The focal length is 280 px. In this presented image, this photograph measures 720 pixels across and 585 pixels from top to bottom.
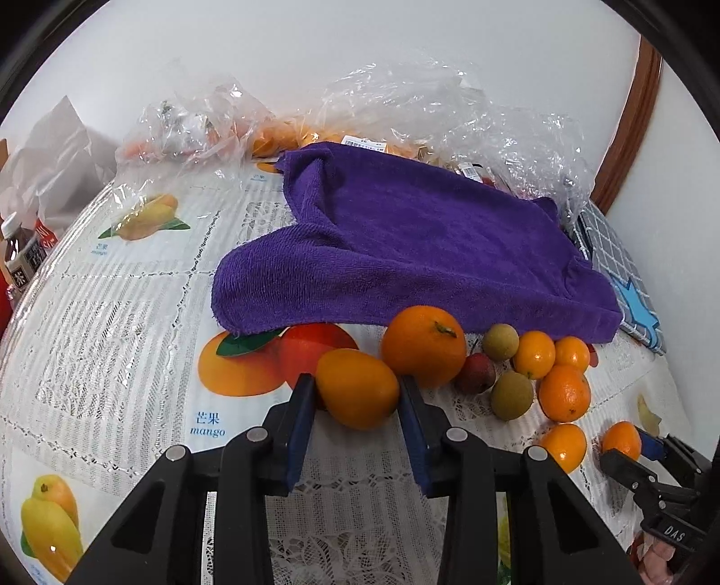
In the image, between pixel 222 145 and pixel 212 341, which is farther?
pixel 222 145

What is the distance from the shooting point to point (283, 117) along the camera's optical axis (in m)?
0.318

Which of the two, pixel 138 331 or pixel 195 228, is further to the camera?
pixel 195 228

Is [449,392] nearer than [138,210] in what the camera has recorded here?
Yes

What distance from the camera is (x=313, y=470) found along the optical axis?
0.102m

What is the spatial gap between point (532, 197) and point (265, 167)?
0.388 metres

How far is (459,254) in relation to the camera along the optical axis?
0.751ft

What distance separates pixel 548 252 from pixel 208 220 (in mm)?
379

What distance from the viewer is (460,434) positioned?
0.246ft

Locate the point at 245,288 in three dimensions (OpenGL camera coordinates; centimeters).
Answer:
(-5.4, 1.1, -12.8)

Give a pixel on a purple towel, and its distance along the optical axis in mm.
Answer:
(404, 243), 216 mm

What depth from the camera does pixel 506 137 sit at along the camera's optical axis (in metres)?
0.327

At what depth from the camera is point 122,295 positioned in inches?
5.06

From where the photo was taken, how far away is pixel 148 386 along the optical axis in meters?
0.103

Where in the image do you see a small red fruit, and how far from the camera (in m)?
[476,373], 0.135 m

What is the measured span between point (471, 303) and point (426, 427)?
0.098m

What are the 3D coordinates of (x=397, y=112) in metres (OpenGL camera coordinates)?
(0.060, 0.289, -0.323)

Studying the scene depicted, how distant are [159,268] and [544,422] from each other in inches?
10.81

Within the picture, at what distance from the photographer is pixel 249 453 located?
0.066 metres

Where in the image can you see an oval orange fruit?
[358, 395]
